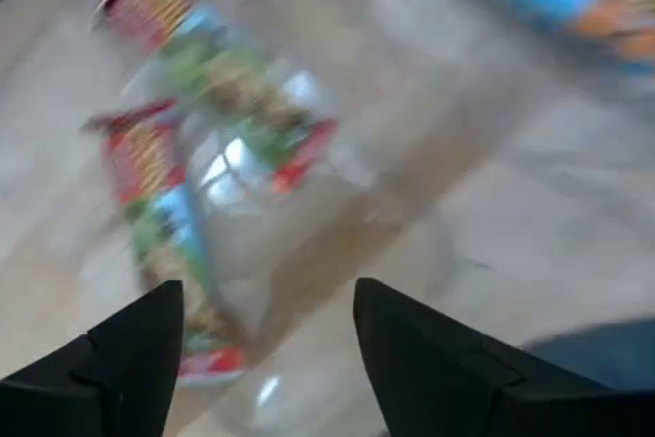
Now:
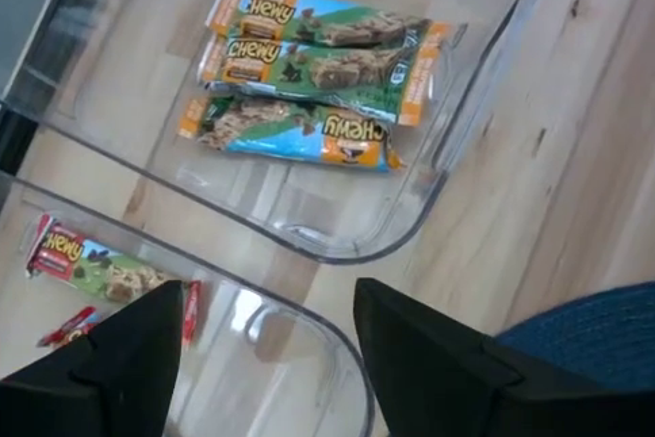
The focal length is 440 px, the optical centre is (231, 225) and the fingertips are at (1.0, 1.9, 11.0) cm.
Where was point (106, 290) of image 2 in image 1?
[203, 85]
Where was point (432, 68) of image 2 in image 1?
out of view
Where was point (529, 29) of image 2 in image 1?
out of view
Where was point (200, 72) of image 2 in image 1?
out of view
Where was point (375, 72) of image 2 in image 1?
out of view
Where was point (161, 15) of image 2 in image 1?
out of view
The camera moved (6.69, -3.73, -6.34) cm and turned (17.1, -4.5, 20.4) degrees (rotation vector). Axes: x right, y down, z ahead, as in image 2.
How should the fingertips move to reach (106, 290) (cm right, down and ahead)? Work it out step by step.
Same point in image 1: (203, 85)
Lens distortion: small
With the camera's turn undone = (203, 85) rotated by (-17.1, 4.5, -20.4) degrees = (215, 230)
Disparity in x = 215 − 106 = 109 px
Pixels from centre = 215 − 231 = -16 px
Depth = (focal length × move right − pixels from centre × move ahead) / disparity = (440 × 6.69 − (-16) × (-6.34)) / 109 = (2943.6 − 101.44) / 109 = 2842.16 / 109 = 26.1 cm
Right of the camera = (x − centre x) × depth / focal length = (106 − 231) × 26.1 / 440 = -7.4 cm
Down from the camera = (y − centre y) × depth / focal length = (290 − 225) × 26.1 / 440 = 3.9 cm
From the fingertips = (right, down, depth) − fingertips = (-7.4, 3.9, 26.1) − (1.0, 1.9, 11.0) = (-8.4, 2.0, 15.1) cm
Between the fingers? no
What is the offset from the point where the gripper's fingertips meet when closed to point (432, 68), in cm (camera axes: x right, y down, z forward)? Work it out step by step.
Same point in image 1: out of view, so can't triangulate
Depth by eye ≈ 23.2 cm
Right of the camera ≈ 10.7 cm
Down from the camera ≈ -8.4 cm
From the fingertips = (right, down, depth) − fingertips = (10.7, -8.4, 23.2) − (1.0, 1.9, 11.0) = (9.7, -10.3, 12.2) cm
Between the fingers? no
